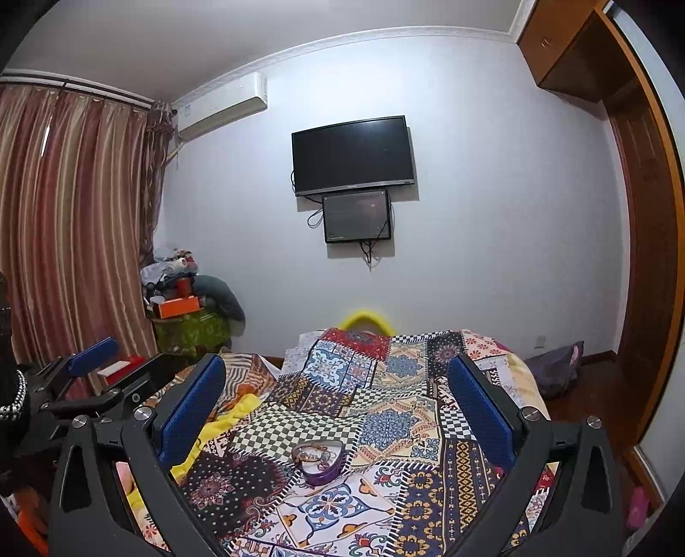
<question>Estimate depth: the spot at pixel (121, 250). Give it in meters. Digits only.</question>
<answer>1.46</answer>
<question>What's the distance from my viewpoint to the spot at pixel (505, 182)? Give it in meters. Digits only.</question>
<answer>1.27</answer>
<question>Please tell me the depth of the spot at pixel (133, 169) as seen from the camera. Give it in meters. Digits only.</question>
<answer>1.54</answer>
